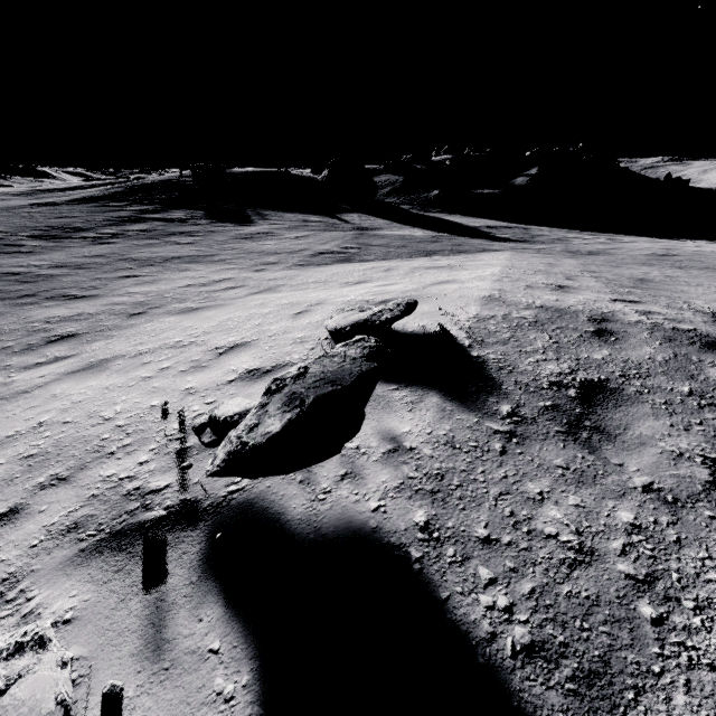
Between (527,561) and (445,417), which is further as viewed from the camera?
(445,417)

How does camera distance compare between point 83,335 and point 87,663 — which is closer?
point 87,663

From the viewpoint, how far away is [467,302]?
4.91 m

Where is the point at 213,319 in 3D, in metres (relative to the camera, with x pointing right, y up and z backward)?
(-2.59, 0.69, -6.41)

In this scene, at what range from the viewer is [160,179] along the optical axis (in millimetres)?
27328

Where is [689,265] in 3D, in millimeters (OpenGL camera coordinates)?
(11560, 3217, -12477)

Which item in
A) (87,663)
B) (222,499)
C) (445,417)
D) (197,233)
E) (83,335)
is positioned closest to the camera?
(87,663)

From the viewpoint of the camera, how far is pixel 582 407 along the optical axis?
300cm

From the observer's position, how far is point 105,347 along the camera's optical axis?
5.98m

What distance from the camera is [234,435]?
6.91 feet

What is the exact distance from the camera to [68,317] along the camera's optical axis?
7664mm

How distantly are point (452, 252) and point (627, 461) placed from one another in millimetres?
11817

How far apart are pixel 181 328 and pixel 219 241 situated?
1049cm

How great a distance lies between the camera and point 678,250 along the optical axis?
653 inches

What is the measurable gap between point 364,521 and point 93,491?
6.97 ft

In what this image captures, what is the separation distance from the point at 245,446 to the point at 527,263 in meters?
9.69

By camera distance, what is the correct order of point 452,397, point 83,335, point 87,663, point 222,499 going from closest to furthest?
point 87,663
point 222,499
point 452,397
point 83,335

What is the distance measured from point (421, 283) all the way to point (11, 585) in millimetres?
6462

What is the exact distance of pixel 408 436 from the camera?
8.83ft

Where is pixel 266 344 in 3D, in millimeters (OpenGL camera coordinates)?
(-1218, 187, -4781)

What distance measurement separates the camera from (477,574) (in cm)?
184

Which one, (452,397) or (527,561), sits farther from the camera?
(452,397)

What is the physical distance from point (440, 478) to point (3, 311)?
34.9 feet
